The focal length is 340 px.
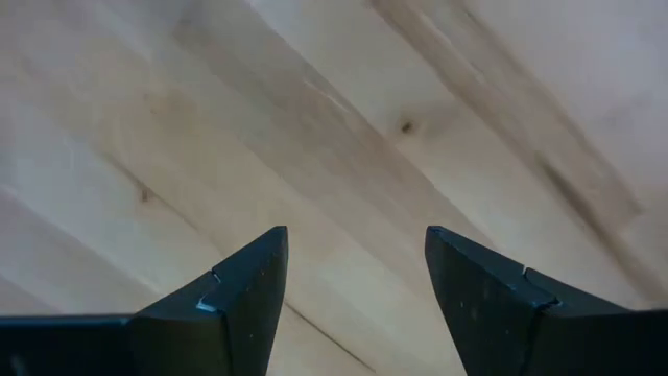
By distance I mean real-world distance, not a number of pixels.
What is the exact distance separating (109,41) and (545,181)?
0.19 meters

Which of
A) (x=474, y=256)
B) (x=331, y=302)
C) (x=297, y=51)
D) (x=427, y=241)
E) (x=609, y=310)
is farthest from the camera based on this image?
(x=331, y=302)

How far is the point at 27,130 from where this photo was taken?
0.469ft

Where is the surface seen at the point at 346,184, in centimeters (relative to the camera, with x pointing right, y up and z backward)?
(0.6, 0.1, -15.1)

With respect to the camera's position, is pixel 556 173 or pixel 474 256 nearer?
pixel 474 256

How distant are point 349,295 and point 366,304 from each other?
0.036 feet

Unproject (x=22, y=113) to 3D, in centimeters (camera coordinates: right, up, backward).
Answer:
(-13.0, 3.1, -14.1)

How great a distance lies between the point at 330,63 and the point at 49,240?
0.511 feet

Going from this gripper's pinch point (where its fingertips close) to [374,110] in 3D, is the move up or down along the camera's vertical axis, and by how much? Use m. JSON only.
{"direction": "up", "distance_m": 0.050}

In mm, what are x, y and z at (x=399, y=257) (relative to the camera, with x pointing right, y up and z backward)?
(32, -34, -164)

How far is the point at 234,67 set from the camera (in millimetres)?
135

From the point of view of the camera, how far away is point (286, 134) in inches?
5.65

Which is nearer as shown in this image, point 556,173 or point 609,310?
point 609,310

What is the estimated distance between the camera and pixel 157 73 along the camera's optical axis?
13.5 centimetres

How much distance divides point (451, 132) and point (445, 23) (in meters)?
0.04

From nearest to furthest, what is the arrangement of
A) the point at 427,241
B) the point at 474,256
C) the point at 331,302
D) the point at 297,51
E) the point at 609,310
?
the point at 609,310, the point at 474,256, the point at 427,241, the point at 297,51, the point at 331,302

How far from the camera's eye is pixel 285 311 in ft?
0.57

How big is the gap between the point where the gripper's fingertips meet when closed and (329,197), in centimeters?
4.8

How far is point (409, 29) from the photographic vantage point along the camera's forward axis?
0.427 ft

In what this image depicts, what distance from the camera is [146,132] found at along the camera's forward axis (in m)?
0.14

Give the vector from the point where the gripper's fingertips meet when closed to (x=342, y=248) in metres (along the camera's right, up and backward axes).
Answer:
(-0.006, -0.010, -0.053)

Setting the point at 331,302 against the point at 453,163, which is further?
the point at 331,302

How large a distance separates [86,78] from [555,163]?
0.20 meters

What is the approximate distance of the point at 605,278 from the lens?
0.551 ft

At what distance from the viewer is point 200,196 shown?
0.502ft

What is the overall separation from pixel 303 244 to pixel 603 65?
0.480 feet

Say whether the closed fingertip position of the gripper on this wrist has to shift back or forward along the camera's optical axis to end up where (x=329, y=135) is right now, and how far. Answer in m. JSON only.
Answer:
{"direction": "forward", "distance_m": 0.035}
